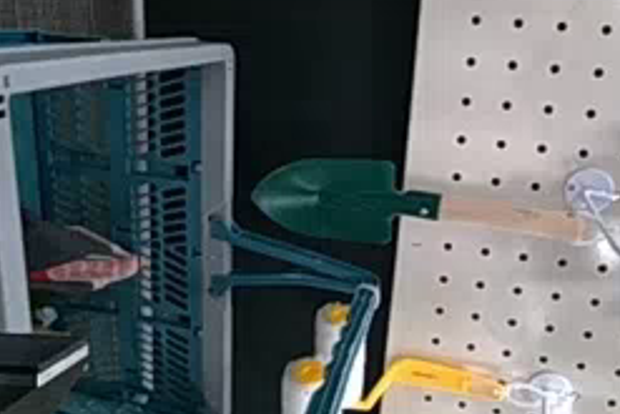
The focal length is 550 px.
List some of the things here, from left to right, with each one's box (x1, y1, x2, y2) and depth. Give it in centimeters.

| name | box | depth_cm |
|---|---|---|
| green garden trowel | [254, 158, 595, 243] | 36.4 |
| yellow handled tool | [351, 359, 507, 411] | 45.7 |

